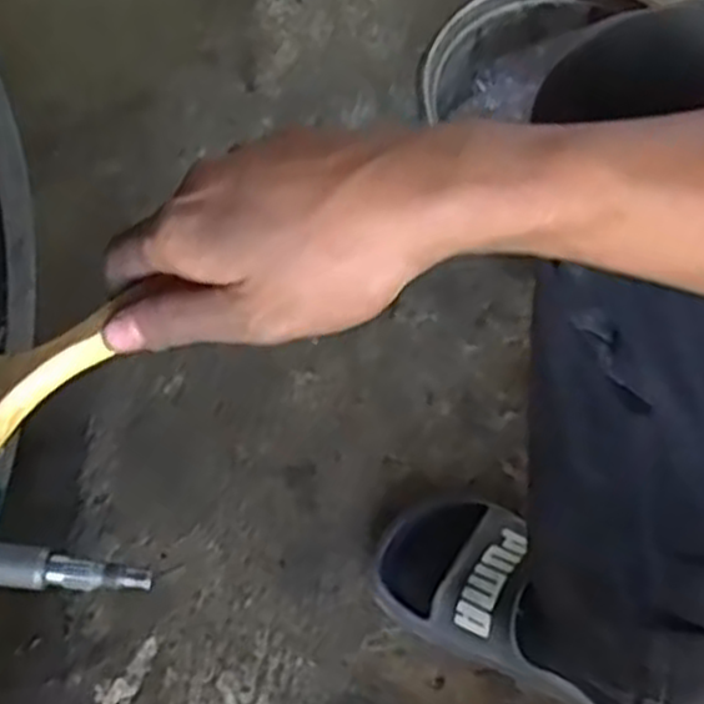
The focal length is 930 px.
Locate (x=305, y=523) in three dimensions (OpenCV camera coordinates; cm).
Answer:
(-3.6, 13.3, 73.8)

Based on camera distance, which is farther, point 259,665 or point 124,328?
point 259,665

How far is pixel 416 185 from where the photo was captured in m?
0.287

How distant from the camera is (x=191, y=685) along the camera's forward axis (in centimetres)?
69.2

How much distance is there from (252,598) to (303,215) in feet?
1.573

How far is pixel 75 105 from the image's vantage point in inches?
33.91

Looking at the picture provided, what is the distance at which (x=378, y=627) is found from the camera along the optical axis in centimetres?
70.2

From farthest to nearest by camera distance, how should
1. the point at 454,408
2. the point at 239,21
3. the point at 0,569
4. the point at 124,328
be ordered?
1. the point at 239,21
2. the point at 454,408
3. the point at 0,569
4. the point at 124,328

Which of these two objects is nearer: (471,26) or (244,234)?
(244,234)

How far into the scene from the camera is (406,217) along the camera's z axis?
0.291 m

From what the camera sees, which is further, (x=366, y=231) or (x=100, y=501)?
(x=100, y=501)

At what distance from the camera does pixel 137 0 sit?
0.942m

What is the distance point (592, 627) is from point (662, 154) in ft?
1.237

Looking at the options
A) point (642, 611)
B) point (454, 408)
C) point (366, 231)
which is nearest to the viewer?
point (366, 231)

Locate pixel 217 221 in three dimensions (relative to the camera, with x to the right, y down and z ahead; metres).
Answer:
(-0.044, -0.043, 0.306)

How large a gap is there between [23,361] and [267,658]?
402 mm

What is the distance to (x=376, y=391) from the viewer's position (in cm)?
77.4

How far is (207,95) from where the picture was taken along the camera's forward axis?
89.0 centimetres

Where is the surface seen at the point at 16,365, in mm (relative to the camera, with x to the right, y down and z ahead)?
(-132, 5, 368)

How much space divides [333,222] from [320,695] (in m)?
0.487

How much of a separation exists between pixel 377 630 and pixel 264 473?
0.488ft

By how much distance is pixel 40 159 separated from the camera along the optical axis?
82.1 centimetres

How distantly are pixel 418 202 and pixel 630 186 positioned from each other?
6.7 cm
